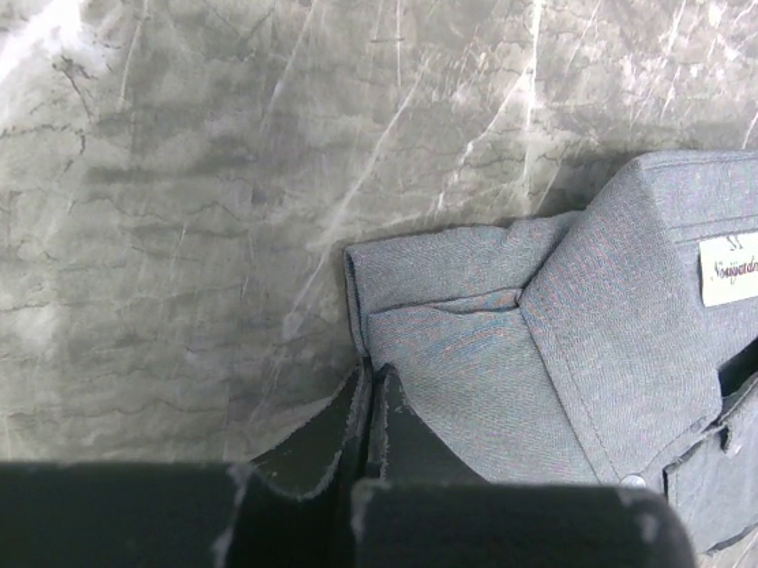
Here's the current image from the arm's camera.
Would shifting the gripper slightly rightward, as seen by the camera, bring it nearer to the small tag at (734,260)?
yes
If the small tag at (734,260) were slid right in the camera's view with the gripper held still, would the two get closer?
no
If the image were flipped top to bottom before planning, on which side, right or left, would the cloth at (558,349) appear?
right
